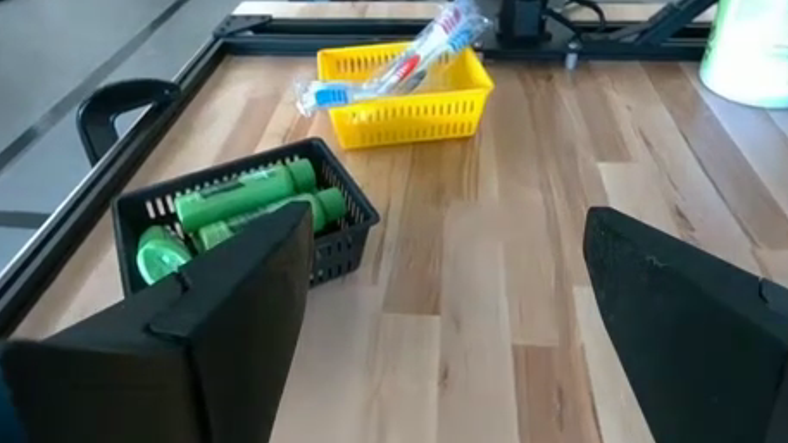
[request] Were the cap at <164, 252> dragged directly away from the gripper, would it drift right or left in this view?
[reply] Left.
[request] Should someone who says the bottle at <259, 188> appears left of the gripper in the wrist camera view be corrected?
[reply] No.
